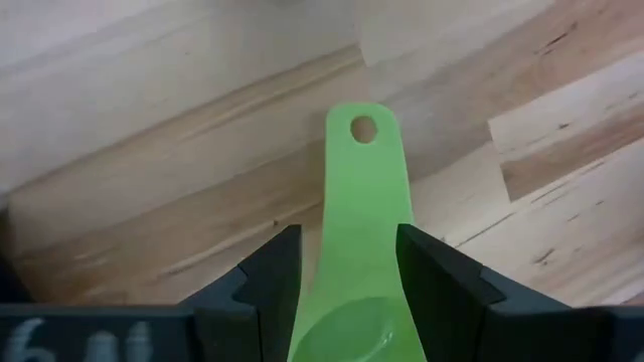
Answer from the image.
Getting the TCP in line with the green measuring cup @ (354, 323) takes 0.00 m right and 0.04 m down.
